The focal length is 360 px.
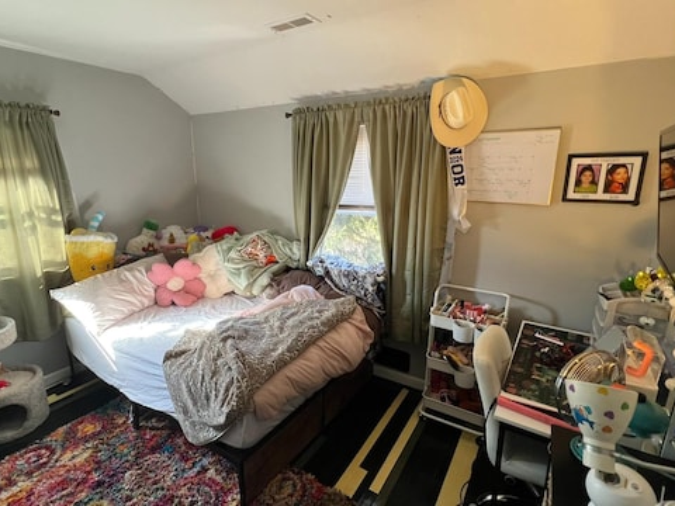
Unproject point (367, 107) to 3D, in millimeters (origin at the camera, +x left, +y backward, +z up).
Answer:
(-196, -2503, 988)

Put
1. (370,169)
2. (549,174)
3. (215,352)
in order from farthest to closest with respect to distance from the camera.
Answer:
(370,169) → (549,174) → (215,352)

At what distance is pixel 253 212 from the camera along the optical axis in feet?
10.8

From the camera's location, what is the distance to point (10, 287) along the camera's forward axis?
229 centimetres

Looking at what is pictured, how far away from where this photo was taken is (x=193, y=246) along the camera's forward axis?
10.0 ft

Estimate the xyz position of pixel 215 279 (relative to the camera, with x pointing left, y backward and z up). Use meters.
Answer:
(0.98, -2.86, -0.21)

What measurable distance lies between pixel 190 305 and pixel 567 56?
108 inches

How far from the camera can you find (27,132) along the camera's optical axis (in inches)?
90.1

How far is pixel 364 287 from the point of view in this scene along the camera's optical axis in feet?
8.50

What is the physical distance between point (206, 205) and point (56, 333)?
1.66 metres

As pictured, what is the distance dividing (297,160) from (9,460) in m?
2.60

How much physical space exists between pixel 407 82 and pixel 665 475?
85.7 inches

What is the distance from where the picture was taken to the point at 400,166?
2.44m

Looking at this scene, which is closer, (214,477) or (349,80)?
(214,477)

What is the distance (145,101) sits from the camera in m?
3.04

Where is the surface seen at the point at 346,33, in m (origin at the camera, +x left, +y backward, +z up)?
(-0.04, -2.07, 1.24)

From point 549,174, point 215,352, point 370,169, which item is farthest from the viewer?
point 370,169

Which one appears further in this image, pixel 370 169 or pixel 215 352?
pixel 370 169

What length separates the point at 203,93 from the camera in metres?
3.07

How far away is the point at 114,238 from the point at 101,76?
1284 millimetres

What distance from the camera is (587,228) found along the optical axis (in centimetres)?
210

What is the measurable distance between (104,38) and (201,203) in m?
1.68

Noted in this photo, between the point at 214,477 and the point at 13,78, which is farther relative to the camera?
the point at 13,78
